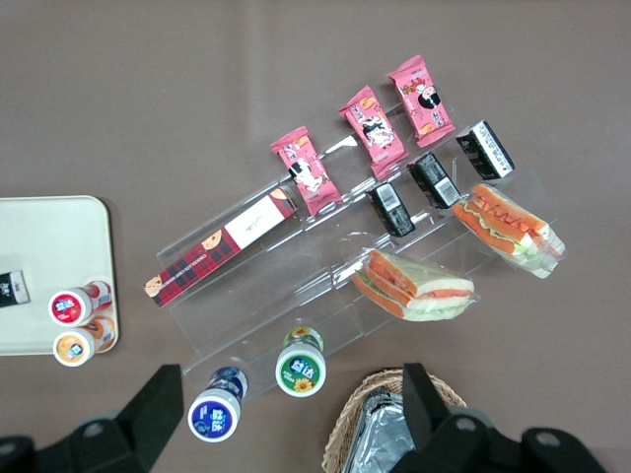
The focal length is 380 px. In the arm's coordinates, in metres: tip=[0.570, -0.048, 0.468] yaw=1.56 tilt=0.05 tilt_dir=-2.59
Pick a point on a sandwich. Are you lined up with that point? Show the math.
Sandwich: pixel (518, 236)
Spot straight below the gripper: (322, 243)
Offset right in the image ≈ 0.200 m
Offset up in the image ≈ 0.030 m
Image right, in the arm's axes = (cos(yaw), sin(yaw)) = (cos(1.56), sin(1.56)) = (0.011, 1.000)
Image up, in the arm's axes = (-sin(yaw), cos(yaw)) = (-1.000, 0.011)
Move = offset right × image right + offset up × image up = 0.200 × (0.011, 1.000) + 0.030 × (-1.000, 0.011) = (-0.028, 0.200) m
Target = tip + move = (0.570, -0.048) + (-0.028, 0.200) = (0.542, 0.152) m
Distance to move = √((-0.028)² + 0.200²) = 0.202 m
Lined up (within 0.02 m)? 0.202 ≥ 0.02, so no
